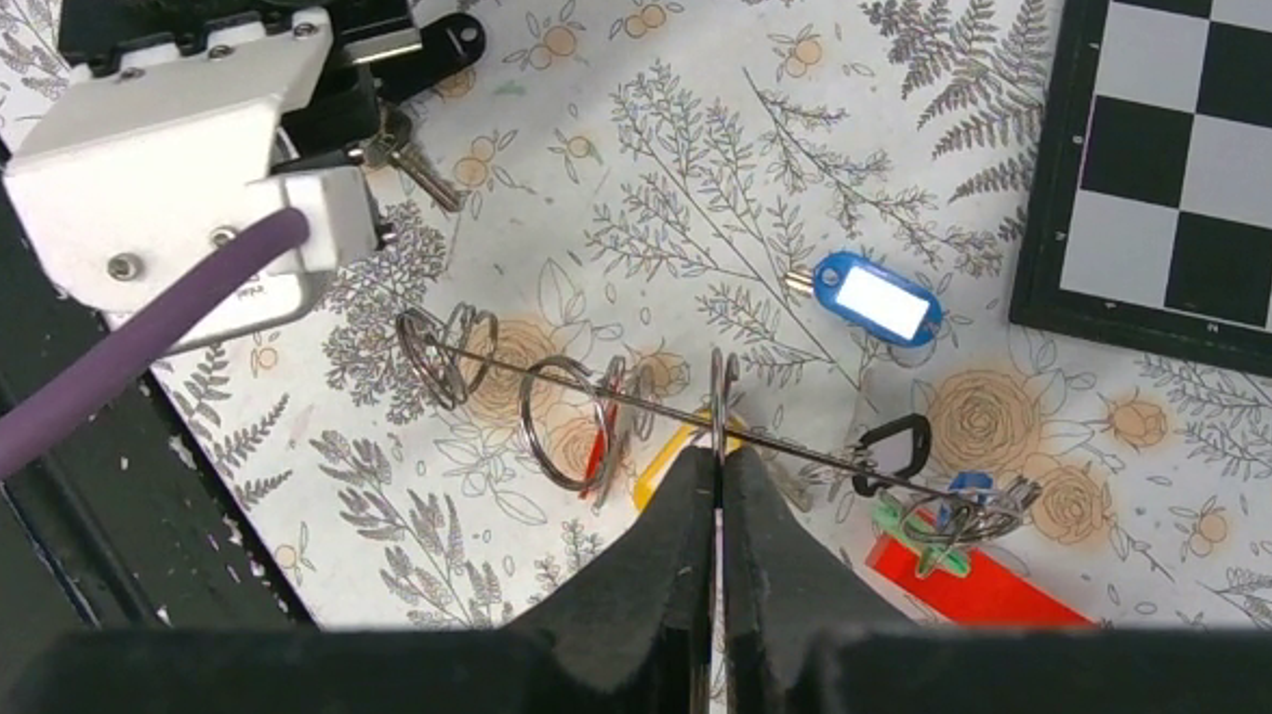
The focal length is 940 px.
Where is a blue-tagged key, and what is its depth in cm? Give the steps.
Pixel: (872, 299)
Edges: (811, 268), (937, 331)
Size in pixels = sqrt((937 - 811)^2 + (331 - 268)^2) = 141 px
Physical size: about 5.0 cm
Depth = focal length * physical size / size in pixels = 940 * 5.0 / 141 = 33.3 cm
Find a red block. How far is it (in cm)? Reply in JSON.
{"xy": [950, 583], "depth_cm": 32.0}
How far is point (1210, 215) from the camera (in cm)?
32.3
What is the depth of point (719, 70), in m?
0.356
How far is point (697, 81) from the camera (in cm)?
35.5
